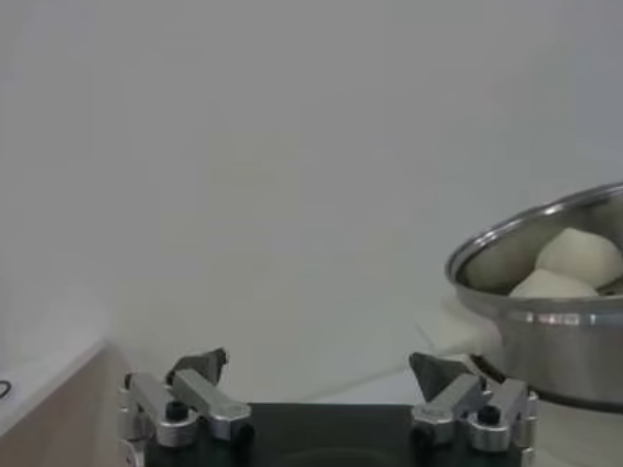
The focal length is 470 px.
Work out whether the spot at 570,101 or the spot at 507,257 is the more distant one.
the spot at 570,101

Say how far the spot at 471,99 is from the spot at 22,213. I need it in centimeters.
69.3 cm

Estimate depth: the spot at 417,292. I need it in centimeters.
71.9 cm

What's the length of the vector from the spot at 205,326 to the spot at 507,257? I need it in centimeters.
46.4 cm

the depth at the spot at 205,326? I need it in centimeters.
73.5 cm

